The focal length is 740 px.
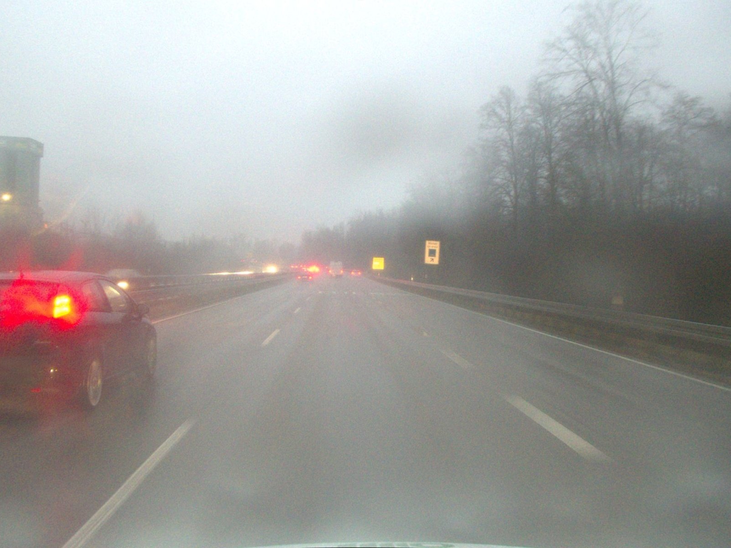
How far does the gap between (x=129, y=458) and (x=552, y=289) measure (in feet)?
95.9

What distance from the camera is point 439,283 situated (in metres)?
62.0

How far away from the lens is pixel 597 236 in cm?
2945

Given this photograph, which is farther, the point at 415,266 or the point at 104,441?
the point at 415,266

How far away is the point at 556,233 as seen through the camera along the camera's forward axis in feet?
115

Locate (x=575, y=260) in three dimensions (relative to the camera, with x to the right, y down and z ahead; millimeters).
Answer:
(8799, -531, 30977)

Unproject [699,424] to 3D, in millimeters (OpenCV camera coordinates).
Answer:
(3433, 1482, 7638)

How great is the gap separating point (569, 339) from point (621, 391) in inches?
325

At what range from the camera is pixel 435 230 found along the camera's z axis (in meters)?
61.9

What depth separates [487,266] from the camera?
6127 centimetres

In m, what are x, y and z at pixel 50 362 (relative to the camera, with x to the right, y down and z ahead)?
(-2.61, 0.70, 6.09)

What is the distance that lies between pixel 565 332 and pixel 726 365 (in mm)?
6659

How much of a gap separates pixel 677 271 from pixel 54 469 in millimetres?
19149

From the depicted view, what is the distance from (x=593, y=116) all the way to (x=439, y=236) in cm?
3076

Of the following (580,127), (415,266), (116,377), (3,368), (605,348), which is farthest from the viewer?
(415,266)

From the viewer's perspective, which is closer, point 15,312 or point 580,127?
point 15,312

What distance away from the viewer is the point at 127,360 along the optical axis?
889 centimetres

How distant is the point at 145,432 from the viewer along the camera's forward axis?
264 inches

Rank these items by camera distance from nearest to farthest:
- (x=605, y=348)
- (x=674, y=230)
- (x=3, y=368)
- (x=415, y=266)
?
(x=3, y=368), (x=605, y=348), (x=674, y=230), (x=415, y=266)

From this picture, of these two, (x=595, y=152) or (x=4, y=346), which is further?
(x=595, y=152)

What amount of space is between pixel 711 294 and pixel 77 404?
16899 mm

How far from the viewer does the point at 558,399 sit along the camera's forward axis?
9.21m

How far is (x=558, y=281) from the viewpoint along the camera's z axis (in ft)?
106
